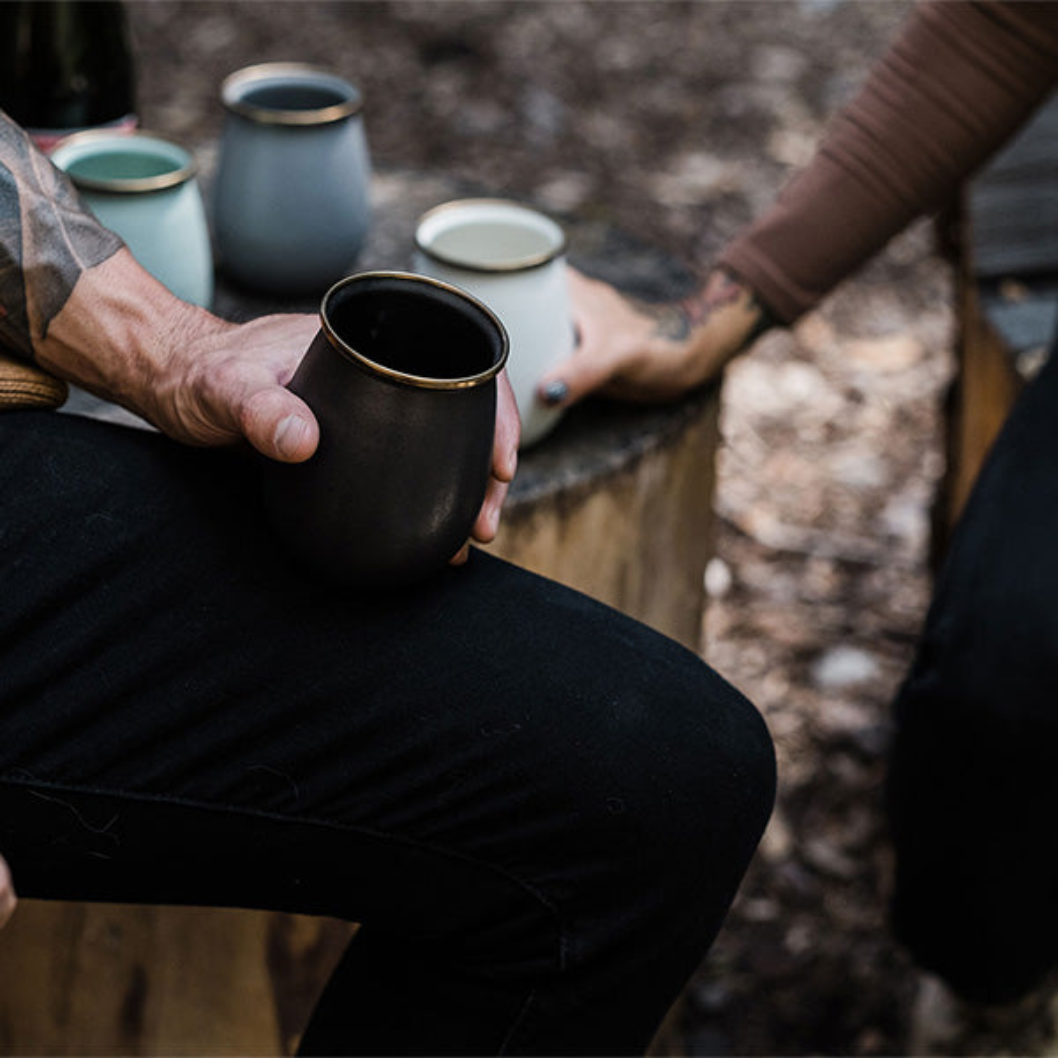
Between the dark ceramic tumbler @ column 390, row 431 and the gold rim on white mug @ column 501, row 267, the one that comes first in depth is the dark ceramic tumbler.
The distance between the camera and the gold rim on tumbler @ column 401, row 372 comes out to 793 mm.
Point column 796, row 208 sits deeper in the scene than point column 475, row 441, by 360 mm.
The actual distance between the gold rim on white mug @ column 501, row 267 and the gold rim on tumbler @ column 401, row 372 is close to 224 mm.
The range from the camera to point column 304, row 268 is 1142 mm.
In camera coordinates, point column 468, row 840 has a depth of 857 mm.
